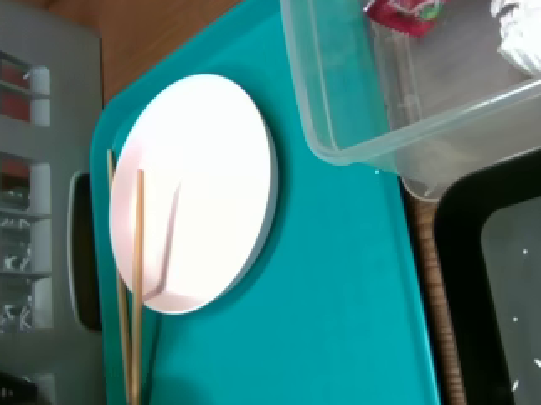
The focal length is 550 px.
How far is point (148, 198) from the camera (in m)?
0.465
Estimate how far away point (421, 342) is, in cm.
30.1
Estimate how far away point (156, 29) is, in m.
0.503
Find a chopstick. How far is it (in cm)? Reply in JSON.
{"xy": [121, 287], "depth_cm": 47.8}
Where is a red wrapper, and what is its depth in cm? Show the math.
Position in the image: (411, 17)
Edge pixels: (365, 11), (437, 11)
Span in pixels = 437 − 365 = 72 px
Real span ≈ 4.2 cm
Distance from the camera = focal length × real span / span in pixels = 550 × 4.2 / 72 = 32.1 cm
